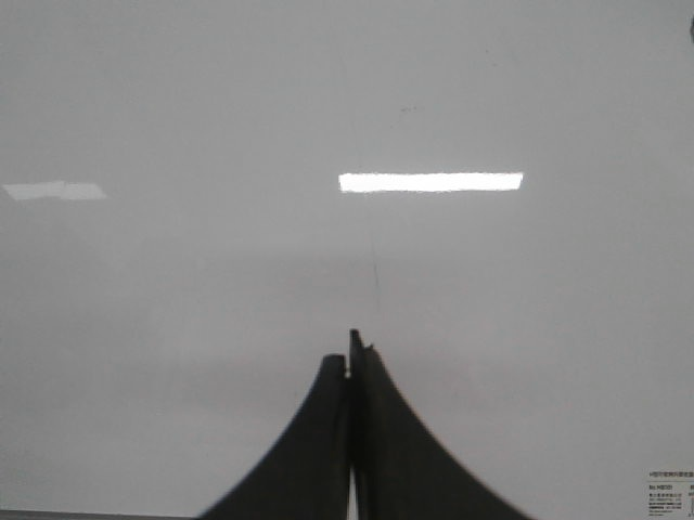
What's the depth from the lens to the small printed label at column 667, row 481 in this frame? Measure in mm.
~318 mm

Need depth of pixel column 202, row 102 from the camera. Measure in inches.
~12 in

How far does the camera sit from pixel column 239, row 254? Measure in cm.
~32 cm

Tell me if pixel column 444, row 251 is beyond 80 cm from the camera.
No

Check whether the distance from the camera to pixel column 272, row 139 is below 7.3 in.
No

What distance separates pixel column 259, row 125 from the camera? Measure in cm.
~31 cm

